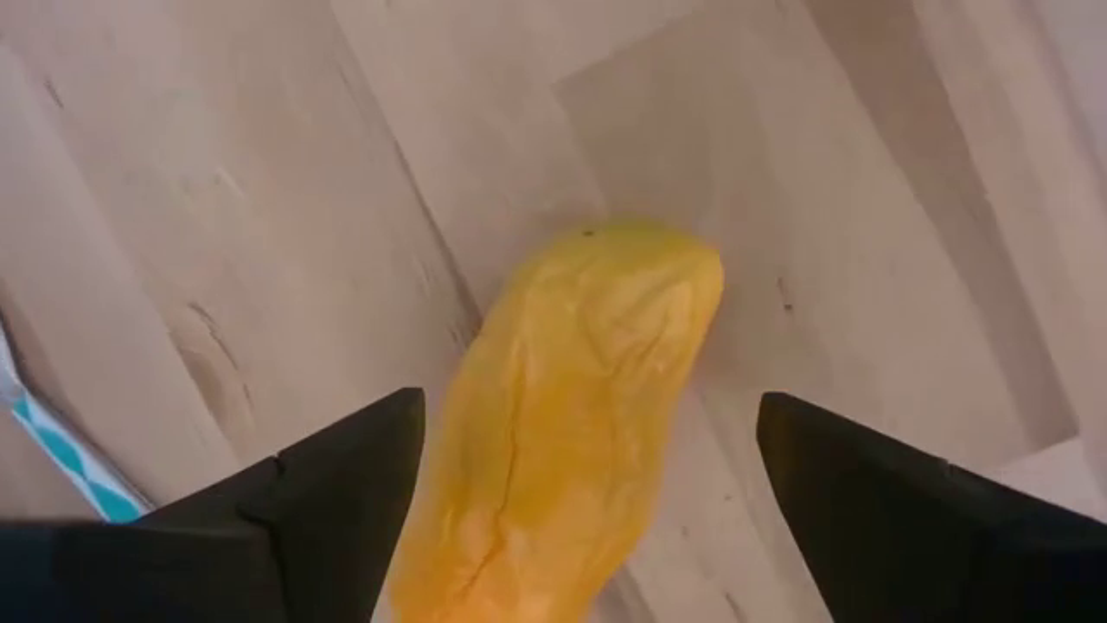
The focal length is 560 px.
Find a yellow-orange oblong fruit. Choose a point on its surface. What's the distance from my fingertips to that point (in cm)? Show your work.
Where the fingertips would meet: at (603, 409), depth ≈ 10.9 cm
Yellow-orange oblong fruit: at (528, 521), depth ≈ 12.1 cm
Forward = object depth - fingertip depth = 12.1 - 10.9 = 1.2 cm
Right of the fingertips ≈ -1.5 cm
Down from the fingertips ≈ 2.6 cm
Total distance = √(forward² + right² + down²) = √(1.2² + (-1.5)² + 2.6²) = 3.2 cm
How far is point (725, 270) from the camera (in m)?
0.159
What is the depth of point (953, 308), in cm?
15.5
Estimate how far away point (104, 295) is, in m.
0.173
